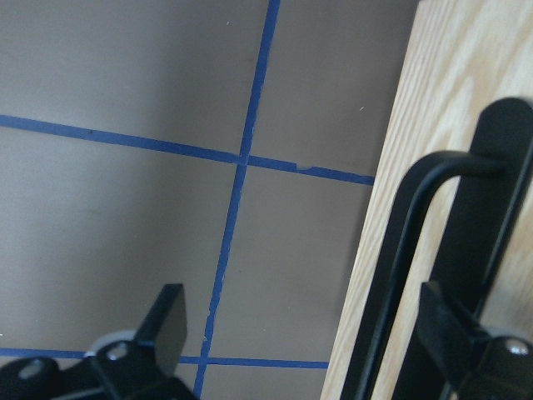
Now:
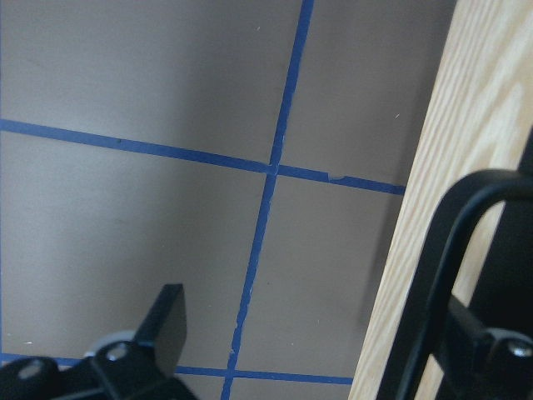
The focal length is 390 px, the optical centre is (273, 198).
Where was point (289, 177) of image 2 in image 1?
[259, 167]
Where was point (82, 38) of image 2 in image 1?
[53, 30]
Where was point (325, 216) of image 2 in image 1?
[294, 205]
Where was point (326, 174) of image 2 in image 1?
[294, 165]
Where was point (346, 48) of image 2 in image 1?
[311, 44]
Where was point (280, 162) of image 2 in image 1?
[250, 153]
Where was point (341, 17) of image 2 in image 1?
[307, 13]
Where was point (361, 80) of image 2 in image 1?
[327, 74]
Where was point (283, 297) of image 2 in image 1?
[255, 284]
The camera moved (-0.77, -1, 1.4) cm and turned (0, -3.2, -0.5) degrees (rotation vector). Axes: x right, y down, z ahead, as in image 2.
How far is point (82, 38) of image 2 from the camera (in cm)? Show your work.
Same point in image 1: (53, 30)
Lens distortion: small
Corrected for the turn = (53, 30) rotated by (0, 3.2, 0.5) degrees = (82, 33)
Parallax in y = 33 - 38 = -5 px, too small to triangulate
Estimated depth ≈ 31.1 cm
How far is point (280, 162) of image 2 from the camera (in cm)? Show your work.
Same point in image 1: (250, 153)
Lens distortion: small
Corrected for the turn = (250, 153) rotated by (0, 3.2, 0.5) degrees = (272, 153)
Parallax in y = 153 - 162 = -9 px, too small to triangulate
Estimated depth ≈ 36.4 cm
